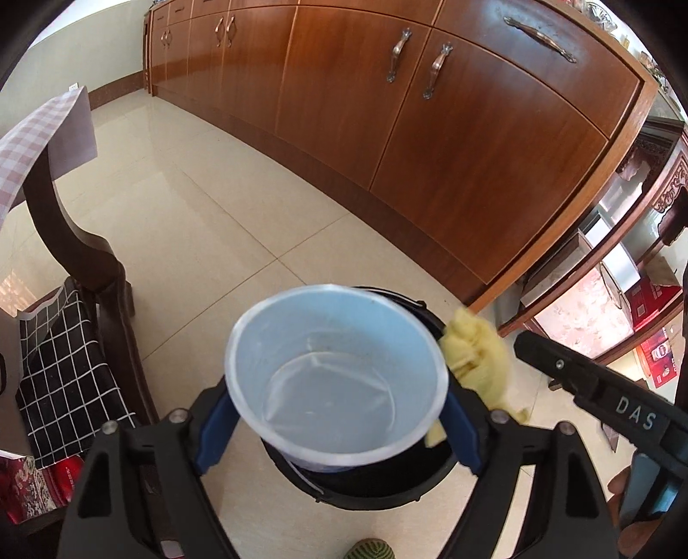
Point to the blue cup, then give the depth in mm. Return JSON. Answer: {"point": [334, 374], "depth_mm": 129}
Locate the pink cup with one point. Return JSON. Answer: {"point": null}
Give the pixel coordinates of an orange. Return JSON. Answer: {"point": null}
